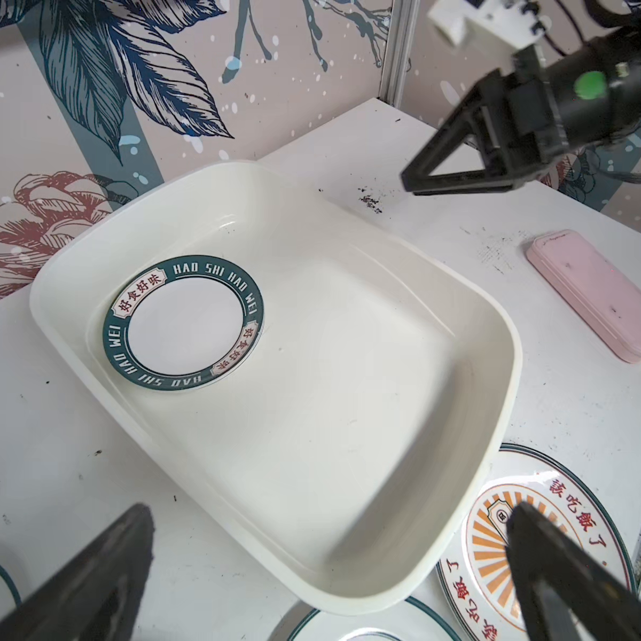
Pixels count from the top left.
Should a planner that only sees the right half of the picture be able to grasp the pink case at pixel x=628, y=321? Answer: Yes.
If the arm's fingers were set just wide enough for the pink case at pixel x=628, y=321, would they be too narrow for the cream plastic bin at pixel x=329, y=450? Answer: Yes.
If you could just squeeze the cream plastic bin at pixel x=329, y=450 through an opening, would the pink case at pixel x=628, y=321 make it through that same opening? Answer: Yes.
